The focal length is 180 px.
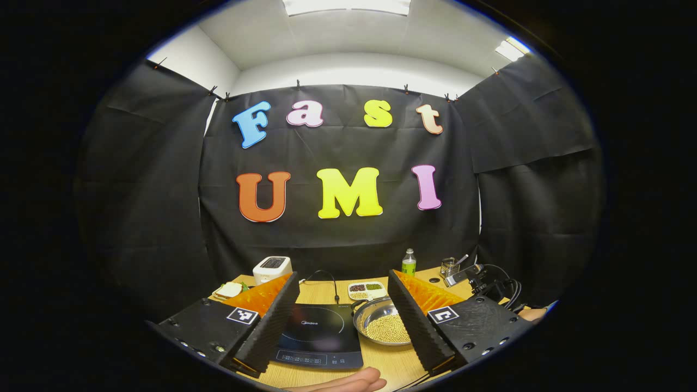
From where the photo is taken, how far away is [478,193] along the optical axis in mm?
876

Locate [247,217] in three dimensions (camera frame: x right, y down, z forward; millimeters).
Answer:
(-539, 122, 822)

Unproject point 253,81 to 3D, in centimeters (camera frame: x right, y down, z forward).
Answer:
(-82.9, -116.1, 102.7)

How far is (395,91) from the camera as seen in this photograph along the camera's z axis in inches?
40.82

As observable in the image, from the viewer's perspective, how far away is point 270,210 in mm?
853

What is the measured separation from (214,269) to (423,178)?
4.529 feet

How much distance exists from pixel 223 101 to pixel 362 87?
3.504ft

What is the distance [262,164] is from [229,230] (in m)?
0.458

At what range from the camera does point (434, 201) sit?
90.4 cm

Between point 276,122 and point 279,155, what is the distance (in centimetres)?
25.9

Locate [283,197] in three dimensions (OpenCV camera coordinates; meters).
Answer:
(-0.340, -0.001, 0.876)

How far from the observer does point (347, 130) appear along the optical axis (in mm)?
967

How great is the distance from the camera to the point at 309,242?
85.7cm

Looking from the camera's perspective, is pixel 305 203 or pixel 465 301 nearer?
pixel 465 301

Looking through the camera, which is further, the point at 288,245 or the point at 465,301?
the point at 288,245

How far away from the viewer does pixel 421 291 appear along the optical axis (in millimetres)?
96

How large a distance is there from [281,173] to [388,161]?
60.4cm

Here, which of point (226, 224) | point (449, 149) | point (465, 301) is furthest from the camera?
point (449, 149)

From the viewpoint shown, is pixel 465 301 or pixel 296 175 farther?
pixel 296 175

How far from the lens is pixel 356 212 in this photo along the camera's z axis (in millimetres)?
911

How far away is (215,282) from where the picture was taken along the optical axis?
0.683 metres

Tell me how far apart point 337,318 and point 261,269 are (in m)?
0.335

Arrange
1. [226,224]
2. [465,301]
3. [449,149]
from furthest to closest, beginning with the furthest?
1. [449,149]
2. [226,224]
3. [465,301]
